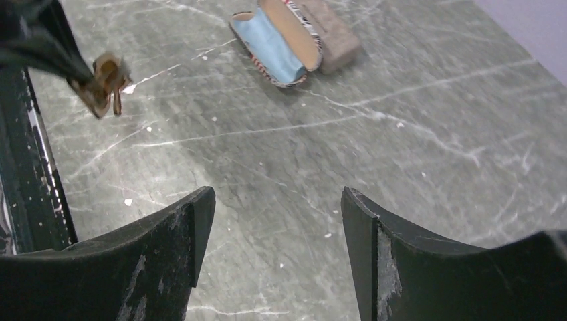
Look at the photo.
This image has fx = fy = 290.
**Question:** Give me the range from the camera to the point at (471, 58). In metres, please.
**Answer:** Somewhere near 0.453 m.

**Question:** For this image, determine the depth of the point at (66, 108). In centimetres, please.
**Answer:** The camera is 43.3 cm from the point at (66, 108).

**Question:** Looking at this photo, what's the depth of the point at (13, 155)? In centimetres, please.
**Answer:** It's roughly 40.5 cm from the lens.

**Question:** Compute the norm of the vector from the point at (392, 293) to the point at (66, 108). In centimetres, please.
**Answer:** Roughly 52.0 cm.

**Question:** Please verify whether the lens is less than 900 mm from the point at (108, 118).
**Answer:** yes

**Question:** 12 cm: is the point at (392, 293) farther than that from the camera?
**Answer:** no

